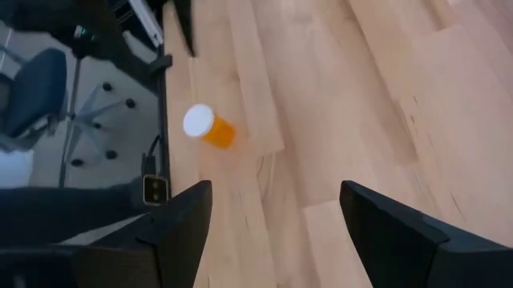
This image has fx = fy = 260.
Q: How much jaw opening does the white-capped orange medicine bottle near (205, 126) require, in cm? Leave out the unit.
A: 3.8
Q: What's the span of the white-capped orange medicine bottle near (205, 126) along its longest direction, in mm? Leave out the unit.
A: 74
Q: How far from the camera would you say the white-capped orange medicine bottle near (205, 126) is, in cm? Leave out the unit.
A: 32.7
